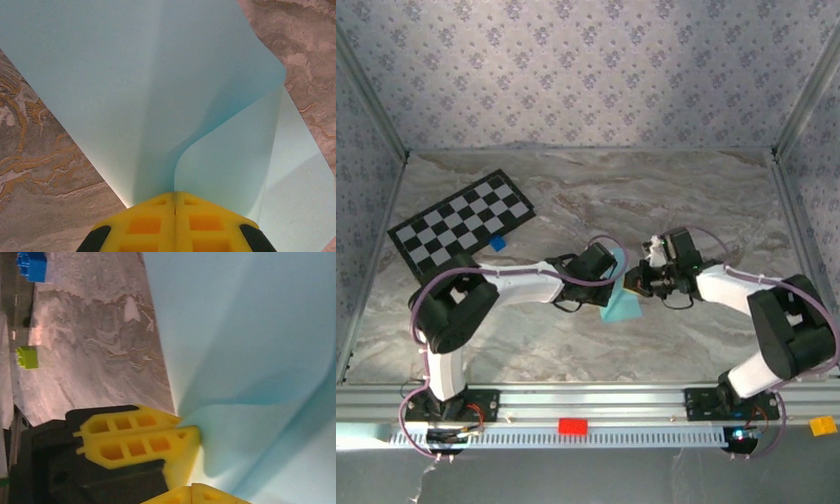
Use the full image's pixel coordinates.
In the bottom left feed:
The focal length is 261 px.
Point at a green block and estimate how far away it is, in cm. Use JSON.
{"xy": [26, 357], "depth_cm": 41.5}
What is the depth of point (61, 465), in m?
0.112
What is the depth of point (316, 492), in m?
0.106
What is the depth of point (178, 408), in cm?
16.6
